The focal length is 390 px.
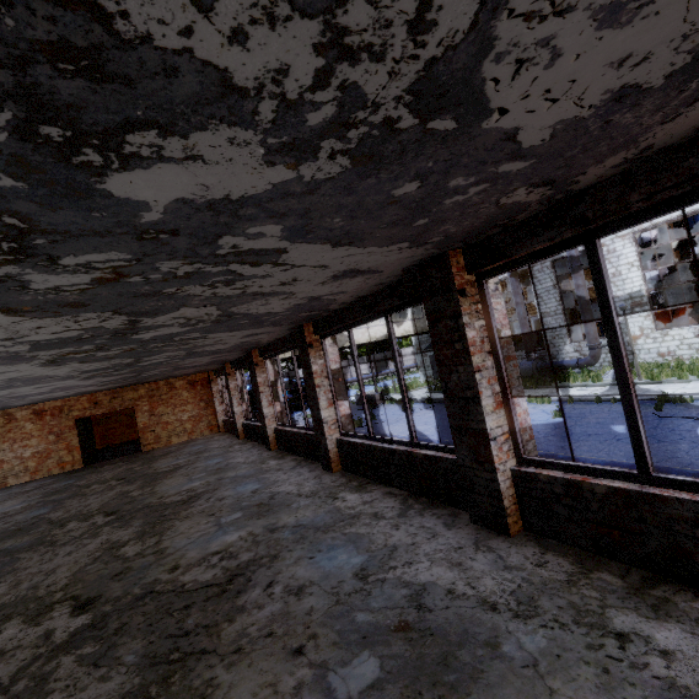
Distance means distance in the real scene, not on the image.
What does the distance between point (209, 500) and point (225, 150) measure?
7.92 meters

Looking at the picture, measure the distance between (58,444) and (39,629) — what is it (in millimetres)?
16181

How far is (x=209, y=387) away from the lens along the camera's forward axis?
20661 mm

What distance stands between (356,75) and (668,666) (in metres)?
3.64

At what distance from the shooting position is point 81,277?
2810 millimetres

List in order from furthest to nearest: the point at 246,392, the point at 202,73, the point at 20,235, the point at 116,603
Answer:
the point at 246,392, the point at 116,603, the point at 20,235, the point at 202,73

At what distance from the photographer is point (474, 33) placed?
4.30 feet

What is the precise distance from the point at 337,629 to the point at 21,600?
4733 mm

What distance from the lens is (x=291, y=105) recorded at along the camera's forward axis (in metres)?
1.47

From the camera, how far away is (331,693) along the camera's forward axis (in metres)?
2.73

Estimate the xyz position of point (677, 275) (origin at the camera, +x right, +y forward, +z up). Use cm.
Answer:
(2739, 3302, 618)

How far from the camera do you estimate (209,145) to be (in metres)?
1.61

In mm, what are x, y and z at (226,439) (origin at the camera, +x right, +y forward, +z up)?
(-5358, 17116, -3894)

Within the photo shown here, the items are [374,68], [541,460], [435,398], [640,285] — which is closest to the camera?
[374,68]

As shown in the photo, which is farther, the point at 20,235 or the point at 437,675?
the point at 437,675

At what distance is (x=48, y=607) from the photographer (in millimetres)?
4853

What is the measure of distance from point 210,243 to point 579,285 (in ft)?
76.5

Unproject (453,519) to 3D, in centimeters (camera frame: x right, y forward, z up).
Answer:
(132, 500, -214)

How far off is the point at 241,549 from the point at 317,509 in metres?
1.37

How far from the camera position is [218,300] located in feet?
14.6

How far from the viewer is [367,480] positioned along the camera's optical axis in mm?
7258

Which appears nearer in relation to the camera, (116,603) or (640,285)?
(116,603)
